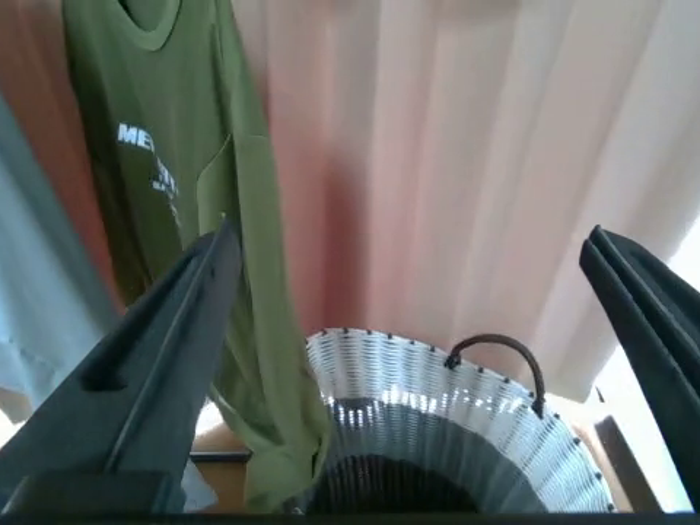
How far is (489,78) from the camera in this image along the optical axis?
2.180ft

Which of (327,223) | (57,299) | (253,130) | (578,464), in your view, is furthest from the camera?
(327,223)

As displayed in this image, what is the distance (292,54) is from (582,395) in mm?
1008

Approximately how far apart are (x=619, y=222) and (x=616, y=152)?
0.133m

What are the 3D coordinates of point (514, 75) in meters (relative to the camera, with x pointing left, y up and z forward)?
(-0.234, 0.266, 0.660)

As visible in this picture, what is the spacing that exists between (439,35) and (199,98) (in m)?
0.453

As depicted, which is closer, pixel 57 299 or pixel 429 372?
pixel 57 299

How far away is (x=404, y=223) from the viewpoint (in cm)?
82.4

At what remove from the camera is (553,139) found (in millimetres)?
711

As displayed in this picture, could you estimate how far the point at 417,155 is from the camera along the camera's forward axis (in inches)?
29.31

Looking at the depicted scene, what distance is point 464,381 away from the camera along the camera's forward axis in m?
0.711

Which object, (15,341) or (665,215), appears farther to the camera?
(665,215)

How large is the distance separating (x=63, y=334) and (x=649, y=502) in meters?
1.060

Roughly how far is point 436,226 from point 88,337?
561mm

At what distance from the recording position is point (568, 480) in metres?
0.605

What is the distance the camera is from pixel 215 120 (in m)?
0.289

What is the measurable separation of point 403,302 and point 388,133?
357 mm

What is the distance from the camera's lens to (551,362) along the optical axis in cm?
106.3

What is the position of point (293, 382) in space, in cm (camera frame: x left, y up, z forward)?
(4.5, -9.9, 39.5)

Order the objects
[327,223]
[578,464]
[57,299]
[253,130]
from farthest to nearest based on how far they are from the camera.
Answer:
[327,223]
[578,464]
[57,299]
[253,130]

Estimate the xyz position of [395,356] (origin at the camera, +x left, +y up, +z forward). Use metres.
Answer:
(-0.075, -0.150, 0.756)

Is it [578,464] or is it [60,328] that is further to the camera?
[578,464]

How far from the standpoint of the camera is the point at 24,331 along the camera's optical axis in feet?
1.307
